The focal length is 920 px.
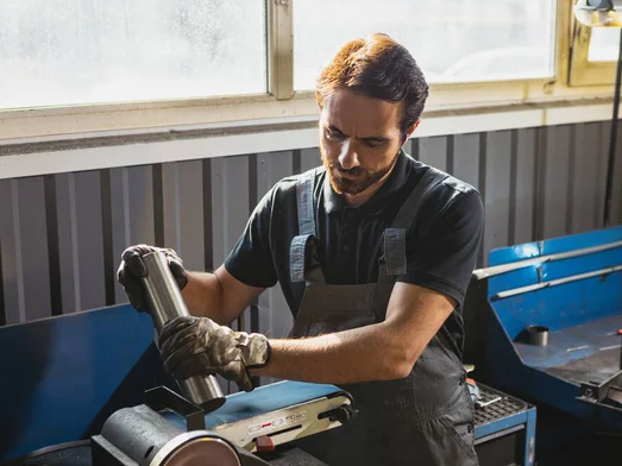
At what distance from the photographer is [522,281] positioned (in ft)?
10.7

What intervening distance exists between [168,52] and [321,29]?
0.53 metres

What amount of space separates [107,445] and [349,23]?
181cm

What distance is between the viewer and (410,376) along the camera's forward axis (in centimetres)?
185

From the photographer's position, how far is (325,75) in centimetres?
188

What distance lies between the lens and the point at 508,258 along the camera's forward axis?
3194mm

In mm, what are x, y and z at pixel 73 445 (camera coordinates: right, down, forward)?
(-539, 481, 2079)

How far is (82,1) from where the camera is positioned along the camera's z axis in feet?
7.77

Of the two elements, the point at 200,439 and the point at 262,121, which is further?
the point at 262,121

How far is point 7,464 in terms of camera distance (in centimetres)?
201

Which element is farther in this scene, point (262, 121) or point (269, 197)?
point (262, 121)

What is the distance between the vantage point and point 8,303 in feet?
7.53

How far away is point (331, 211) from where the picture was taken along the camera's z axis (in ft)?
6.37

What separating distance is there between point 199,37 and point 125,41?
231 mm

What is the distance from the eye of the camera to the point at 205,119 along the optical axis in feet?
8.53

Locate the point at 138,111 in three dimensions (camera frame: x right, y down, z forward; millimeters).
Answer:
(-465, -329, 2475)

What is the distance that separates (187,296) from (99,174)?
575mm

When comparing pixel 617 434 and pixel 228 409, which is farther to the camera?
pixel 617 434

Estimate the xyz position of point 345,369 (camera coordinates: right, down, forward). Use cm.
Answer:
(6, 25, 169)

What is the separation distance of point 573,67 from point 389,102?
1.88 meters

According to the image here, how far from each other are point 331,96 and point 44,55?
0.90 metres

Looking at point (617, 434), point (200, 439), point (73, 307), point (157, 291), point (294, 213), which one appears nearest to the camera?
point (200, 439)

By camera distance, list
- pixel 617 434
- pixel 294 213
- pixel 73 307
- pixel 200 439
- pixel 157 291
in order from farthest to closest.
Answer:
pixel 617 434, pixel 73 307, pixel 294 213, pixel 157 291, pixel 200 439
